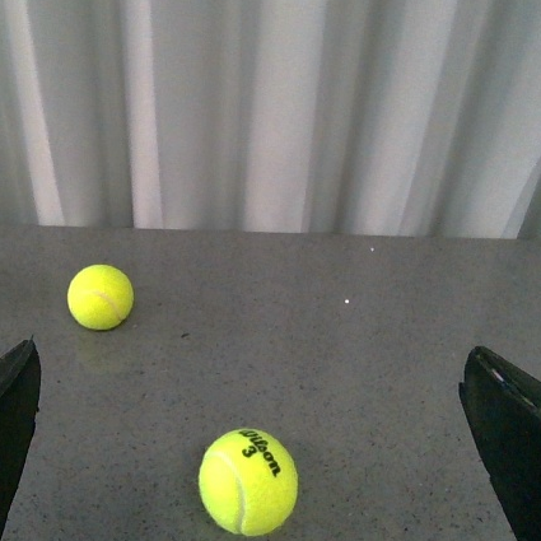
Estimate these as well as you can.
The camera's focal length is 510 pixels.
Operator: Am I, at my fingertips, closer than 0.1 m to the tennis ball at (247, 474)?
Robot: no
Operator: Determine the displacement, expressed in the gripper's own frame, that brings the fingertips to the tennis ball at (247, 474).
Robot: 0.021 m right, then 0.216 m down, then 0.128 m forward
